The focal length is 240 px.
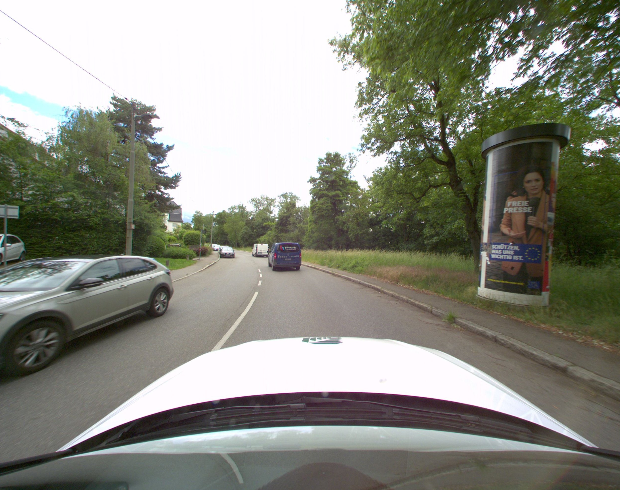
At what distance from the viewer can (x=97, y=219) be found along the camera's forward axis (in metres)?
17.2

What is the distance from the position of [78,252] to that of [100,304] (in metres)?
17.9

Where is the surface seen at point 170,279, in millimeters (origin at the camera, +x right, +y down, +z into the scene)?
(-3560, 887, 6297)

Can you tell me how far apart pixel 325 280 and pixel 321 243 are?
31.3m

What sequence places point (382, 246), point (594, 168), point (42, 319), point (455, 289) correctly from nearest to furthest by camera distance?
1. point (42, 319)
2. point (455, 289)
3. point (594, 168)
4. point (382, 246)

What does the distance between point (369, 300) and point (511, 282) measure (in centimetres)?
337

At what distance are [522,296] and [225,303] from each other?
7.45 meters

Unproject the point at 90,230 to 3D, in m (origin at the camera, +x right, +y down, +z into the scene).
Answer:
(-15.48, -0.97, 17.61)

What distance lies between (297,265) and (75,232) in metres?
16.0

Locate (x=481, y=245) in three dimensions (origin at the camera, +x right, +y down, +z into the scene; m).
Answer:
(4.43, 0.01, 6.01)

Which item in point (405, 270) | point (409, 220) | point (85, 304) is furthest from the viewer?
point (409, 220)

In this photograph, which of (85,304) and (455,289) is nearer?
(85,304)

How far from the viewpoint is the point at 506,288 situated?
5.38 meters

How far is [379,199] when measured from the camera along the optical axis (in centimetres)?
1384

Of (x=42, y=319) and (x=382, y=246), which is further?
(x=382, y=246)

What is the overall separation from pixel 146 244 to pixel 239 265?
7073 millimetres

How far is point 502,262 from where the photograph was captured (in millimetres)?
5454

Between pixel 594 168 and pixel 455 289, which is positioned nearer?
pixel 455 289

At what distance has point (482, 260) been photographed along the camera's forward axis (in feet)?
19.5

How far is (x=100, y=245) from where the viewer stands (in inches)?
687

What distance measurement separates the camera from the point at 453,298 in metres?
6.63

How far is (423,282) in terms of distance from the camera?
8.41m

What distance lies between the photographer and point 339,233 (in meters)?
31.9
